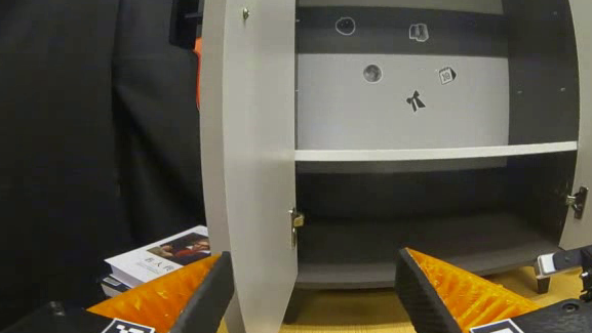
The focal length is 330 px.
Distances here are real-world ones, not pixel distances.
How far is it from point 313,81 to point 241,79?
0.471 meters

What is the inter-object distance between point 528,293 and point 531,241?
0.131 m

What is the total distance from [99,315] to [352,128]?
0.624m

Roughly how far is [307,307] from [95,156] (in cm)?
64.3

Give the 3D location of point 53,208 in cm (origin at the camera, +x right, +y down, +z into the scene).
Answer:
(-57.8, 14.4, 62.5)

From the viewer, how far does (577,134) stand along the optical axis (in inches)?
14.93

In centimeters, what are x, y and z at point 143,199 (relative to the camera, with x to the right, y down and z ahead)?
(-43.6, 12.1, 86.7)

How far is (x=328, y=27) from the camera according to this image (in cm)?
61.4

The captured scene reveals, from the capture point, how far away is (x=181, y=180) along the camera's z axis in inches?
33.25

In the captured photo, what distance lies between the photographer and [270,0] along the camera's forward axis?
0.254 metres

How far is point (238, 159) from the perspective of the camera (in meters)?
0.202

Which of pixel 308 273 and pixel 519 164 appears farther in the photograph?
pixel 519 164

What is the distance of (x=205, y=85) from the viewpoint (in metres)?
0.170

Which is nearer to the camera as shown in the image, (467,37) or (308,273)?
(308,273)

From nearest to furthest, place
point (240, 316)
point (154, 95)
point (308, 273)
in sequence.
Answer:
point (240, 316)
point (308, 273)
point (154, 95)

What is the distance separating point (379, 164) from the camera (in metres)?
0.654

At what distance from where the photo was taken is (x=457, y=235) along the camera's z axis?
0.534m

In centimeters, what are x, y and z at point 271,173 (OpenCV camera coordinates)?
(-2.2, 0.8, 29.2)

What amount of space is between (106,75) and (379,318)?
884 millimetres

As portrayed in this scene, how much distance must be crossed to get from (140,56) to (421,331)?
0.911 m

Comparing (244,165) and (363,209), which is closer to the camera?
(244,165)

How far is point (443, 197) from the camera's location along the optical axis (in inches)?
26.09

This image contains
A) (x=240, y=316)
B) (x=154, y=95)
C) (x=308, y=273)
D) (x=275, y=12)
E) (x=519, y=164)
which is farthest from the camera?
(x=154, y=95)
